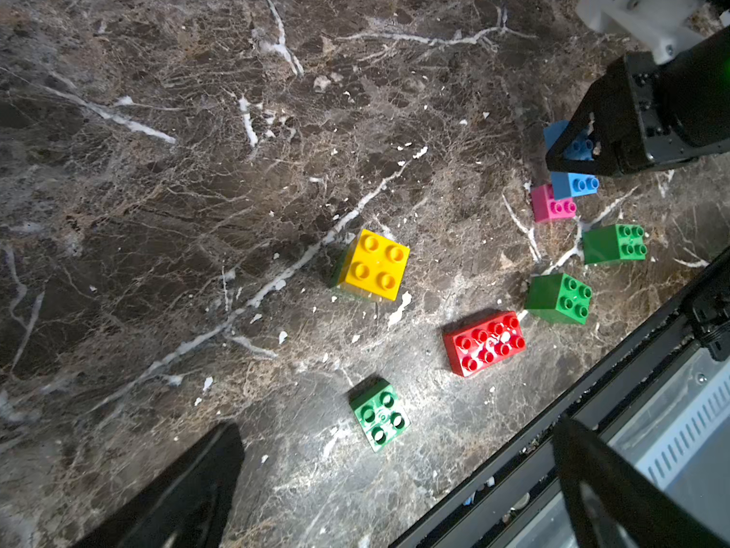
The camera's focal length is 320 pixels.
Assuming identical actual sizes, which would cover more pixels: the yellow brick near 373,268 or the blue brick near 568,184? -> the yellow brick
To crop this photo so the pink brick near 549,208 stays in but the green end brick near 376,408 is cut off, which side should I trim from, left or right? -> left
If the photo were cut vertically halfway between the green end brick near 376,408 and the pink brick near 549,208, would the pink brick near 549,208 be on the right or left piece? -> right
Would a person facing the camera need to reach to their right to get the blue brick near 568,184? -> no
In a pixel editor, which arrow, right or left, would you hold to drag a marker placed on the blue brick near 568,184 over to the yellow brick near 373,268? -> left
